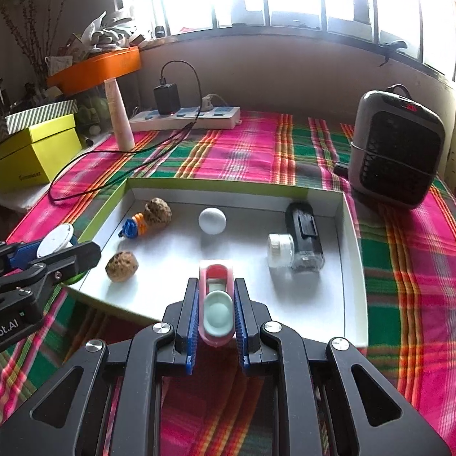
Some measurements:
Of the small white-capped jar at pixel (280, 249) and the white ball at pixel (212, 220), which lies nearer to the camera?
small white-capped jar

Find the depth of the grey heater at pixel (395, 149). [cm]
16.6

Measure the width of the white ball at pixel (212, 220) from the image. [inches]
1.0

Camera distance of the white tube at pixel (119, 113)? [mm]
330

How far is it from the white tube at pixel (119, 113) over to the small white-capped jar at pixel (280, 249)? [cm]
35.1

